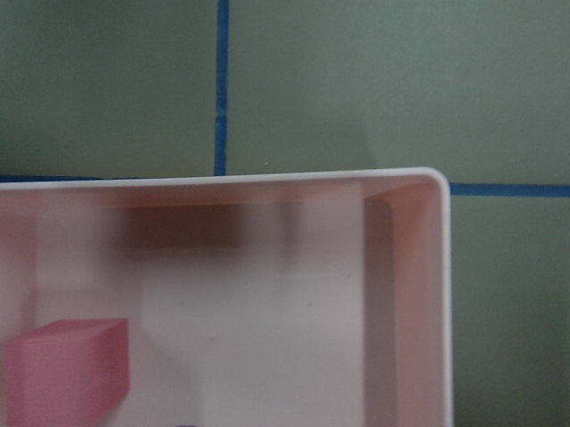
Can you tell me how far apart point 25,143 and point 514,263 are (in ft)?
1.393

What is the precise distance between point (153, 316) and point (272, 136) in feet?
0.595

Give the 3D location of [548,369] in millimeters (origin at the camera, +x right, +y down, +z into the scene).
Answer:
(211, 127, 330)

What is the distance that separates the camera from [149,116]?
0.353 m

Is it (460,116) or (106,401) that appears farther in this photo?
(460,116)

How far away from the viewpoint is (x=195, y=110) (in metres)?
0.351

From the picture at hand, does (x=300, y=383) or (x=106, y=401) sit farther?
(x=300, y=383)

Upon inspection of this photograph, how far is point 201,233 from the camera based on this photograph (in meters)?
0.346

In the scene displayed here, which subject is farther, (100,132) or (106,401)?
(100,132)

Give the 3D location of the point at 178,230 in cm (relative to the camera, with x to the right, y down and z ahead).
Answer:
(-9.1, 1.6, 34.7)

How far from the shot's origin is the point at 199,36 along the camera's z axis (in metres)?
0.353

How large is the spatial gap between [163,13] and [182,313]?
25.7 cm

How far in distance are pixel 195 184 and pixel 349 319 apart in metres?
0.174

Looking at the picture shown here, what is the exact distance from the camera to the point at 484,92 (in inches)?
13.38

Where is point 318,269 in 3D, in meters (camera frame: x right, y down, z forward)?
(0.027, 0.047, 0.340)

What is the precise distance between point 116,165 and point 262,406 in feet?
0.779

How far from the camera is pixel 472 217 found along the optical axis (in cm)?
33.7

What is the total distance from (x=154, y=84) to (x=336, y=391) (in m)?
0.299

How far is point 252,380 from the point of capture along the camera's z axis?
0.340 m

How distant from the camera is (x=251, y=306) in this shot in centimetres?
34.2

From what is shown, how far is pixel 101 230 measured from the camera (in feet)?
1.147
